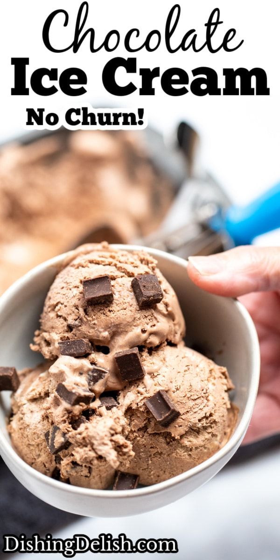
Q1. What depth does the camera see the chocolate chunk located at 162,408 at (cm)? No need to be exact.
A1. ~28 centimeters

Q2. 16 centimeters: is pixel 25,436 farther than that from the camera?
A2. Yes

Q3. What's the depth to pixel 80,10 (cm)? No need to be exact.
A3. ~41 centimeters

Q4. please estimate depth for pixel 184,81
Use cm. No need to be exact.
A4. ~41 centimeters

Q5. How far away from the viewer does pixel 240,325 sit (cm)? No need to be exact.
A5. ~32 centimeters

Q6. Measure how far pixel 184,81 and the chocolate chunk located at 162,408 are from each other. Use cm. No need to be exact.
A6. ~22 centimeters

Q7. Please give distance of pixel 240,325 from pixel 80,10. Use cm. No need to be exact.
A7. ~22 centimeters

